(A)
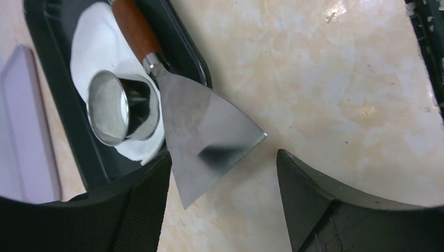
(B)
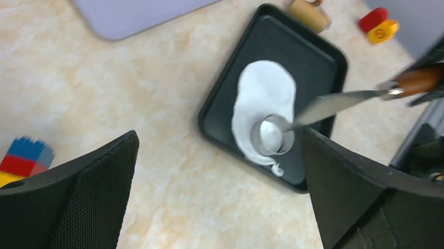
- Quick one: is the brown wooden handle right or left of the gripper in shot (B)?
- right
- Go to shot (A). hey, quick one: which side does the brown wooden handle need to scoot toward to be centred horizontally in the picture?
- right
